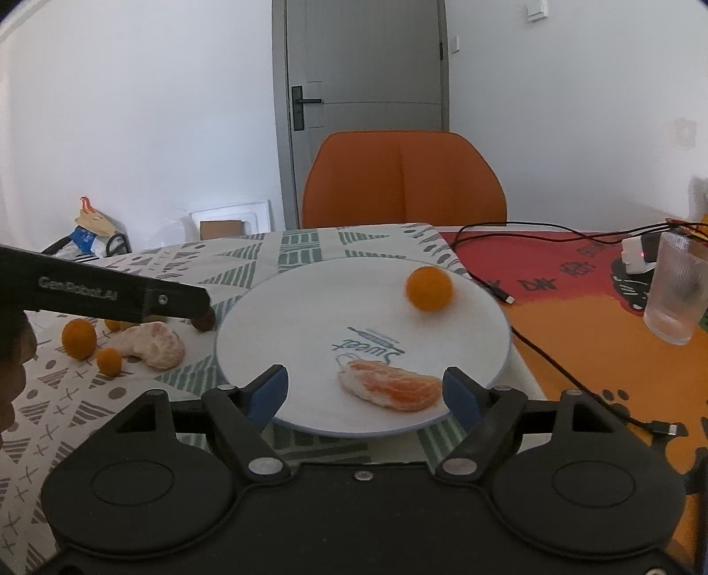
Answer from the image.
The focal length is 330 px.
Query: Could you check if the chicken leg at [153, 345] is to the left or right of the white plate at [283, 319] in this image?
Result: left
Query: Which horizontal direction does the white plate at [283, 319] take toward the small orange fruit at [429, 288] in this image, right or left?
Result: right
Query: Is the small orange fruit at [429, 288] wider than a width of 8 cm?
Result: No
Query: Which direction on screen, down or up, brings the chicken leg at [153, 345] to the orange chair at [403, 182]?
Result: up
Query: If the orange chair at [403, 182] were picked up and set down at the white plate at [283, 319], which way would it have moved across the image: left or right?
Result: left
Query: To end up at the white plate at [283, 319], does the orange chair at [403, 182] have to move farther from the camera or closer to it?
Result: closer
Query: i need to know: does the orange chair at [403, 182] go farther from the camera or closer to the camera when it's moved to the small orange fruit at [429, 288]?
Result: closer
